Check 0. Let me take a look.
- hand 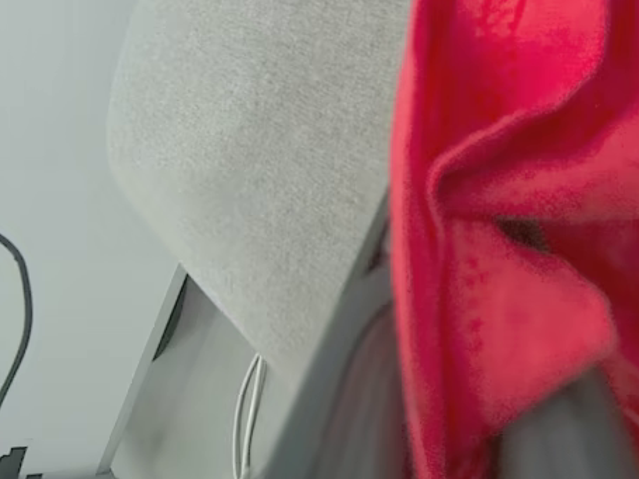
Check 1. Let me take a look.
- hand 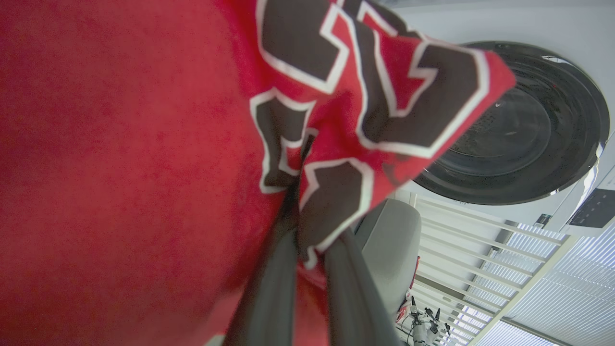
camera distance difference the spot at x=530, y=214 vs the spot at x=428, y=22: 166mm.
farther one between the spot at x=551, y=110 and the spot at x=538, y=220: The spot at x=538, y=220.
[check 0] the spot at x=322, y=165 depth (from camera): 284mm.
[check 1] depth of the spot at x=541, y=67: 436mm.
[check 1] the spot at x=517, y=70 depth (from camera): 457mm.
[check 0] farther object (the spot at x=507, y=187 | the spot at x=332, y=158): The spot at x=332, y=158.
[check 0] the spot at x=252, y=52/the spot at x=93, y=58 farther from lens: The spot at x=93, y=58.
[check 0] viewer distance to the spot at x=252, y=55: 348mm.
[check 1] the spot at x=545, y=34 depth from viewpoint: 410mm.
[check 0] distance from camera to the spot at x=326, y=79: 289mm.
